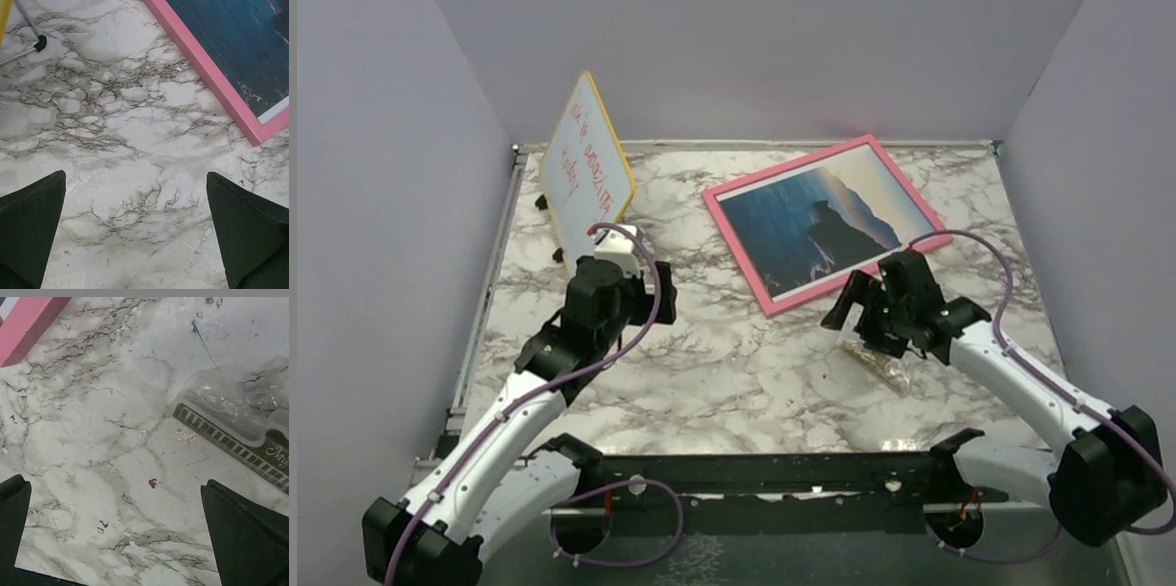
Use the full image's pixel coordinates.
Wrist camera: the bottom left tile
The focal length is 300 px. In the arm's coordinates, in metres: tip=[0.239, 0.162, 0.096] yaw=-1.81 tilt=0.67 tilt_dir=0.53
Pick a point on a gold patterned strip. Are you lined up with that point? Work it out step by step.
Gold patterned strip: at (259, 454)
Going straight down, the gripper lands at: (173, 434)
Offset right in the picture ≈ 0.060 m
Offset up in the picture ≈ 0.000 m
Picture right, in the arm's axes = (cos(yaw), sin(yaw)) = (cos(-1.81), sin(-1.81)) = (-0.237, -0.972)
Picture up, in the arm's axes = (-sin(yaw), cos(yaw)) = (0.972, -0.237)
Move = offset right × picture right + offset up × picture up = 0.060 × (-0.237, -0.972) + 0.000 × (0.972, -0.237) = (-0.014, -0.058) m
Target = tip + move = (0.239, 0.162) + (-0.014, -0.058) = (0.225, 0.104) m
Distance to move = √((-0.014)² + (-0.058)²) = 0.060 m
Lined up (within 0.02 m)? 0.060 ≥ 0.02, so no
